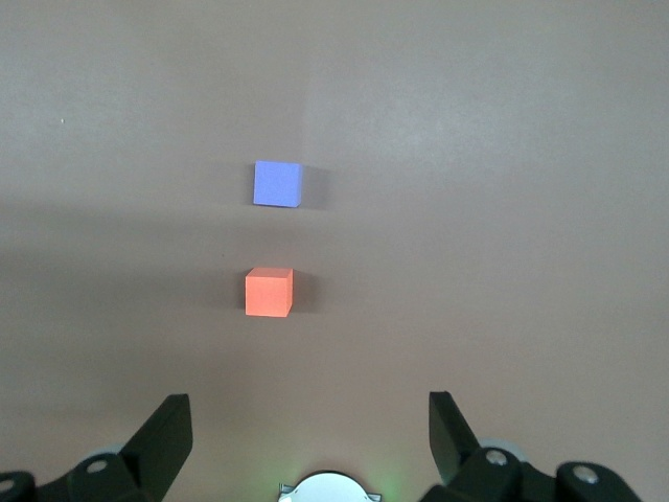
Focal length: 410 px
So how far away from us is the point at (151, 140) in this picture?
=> 619 mm
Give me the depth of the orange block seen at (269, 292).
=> 597 mm
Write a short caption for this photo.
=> A blue block and an orange block sit on a plain grey surface in front of a robot gripper.
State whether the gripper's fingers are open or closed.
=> The gripper's fingers are open, with a wide gap between them.
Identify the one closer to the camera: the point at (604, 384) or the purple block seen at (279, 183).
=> The purple block seen at (279, 183)
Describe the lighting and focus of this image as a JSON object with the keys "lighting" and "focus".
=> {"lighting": "soft and fairly dim, with faint shadows and a mild sheen on the surface", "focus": "mostly sharp"}
